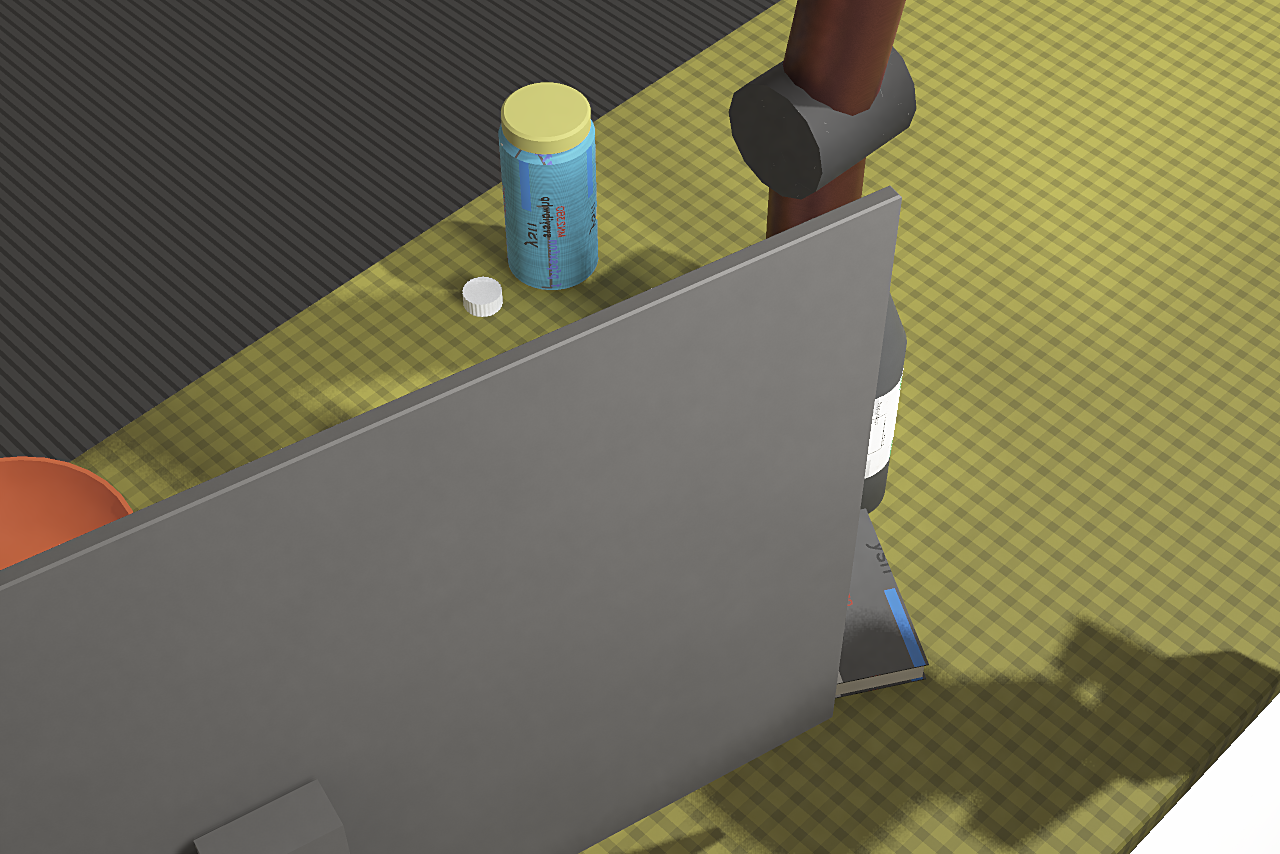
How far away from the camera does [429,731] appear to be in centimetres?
83.5

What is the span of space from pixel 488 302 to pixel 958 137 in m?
0.394

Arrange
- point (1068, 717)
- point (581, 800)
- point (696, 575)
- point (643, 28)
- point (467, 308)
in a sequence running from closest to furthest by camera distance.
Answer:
point (696, 575) → point (581, 800) → point (1068, 717) → point (467, 308) → point (643, 28)

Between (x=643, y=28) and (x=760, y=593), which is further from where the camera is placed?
(x=643, y=28)

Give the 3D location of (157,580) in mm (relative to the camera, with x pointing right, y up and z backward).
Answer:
(-166, -53, -674)

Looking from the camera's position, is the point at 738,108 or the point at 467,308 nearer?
the point at 738,108

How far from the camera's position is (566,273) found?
1.367 meters

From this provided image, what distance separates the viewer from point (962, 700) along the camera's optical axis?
3.814 ft

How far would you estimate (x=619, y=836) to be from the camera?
1105 millimetres

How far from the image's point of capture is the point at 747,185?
1455 mm

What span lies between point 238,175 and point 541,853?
6.666 ft

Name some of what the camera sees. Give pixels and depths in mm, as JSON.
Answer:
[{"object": "cap", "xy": [482, 296], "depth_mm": 1364}]

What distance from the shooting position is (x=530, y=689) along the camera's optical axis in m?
0.856

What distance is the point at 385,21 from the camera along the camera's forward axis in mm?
3072

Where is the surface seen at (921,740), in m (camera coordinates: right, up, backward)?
(0.165, -0.183, -1.145)

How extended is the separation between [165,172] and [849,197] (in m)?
1.816

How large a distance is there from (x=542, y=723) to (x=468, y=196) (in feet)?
6.545

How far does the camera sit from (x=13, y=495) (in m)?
1.241
